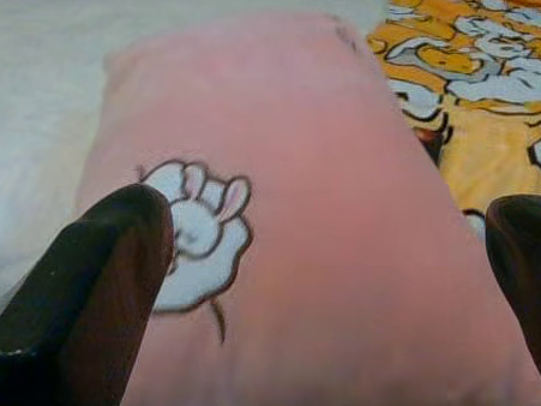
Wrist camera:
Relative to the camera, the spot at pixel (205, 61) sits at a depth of 0.338m.
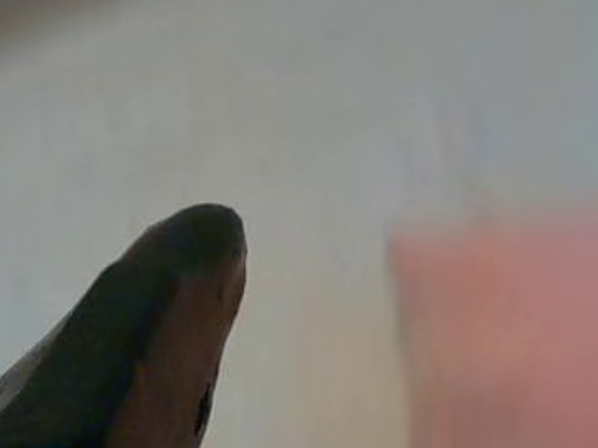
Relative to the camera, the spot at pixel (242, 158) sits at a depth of 0.586m.
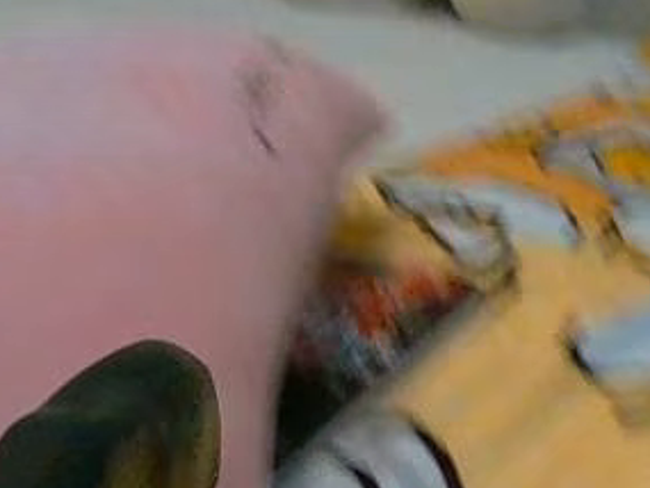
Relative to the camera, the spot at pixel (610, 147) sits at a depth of 0.791m.
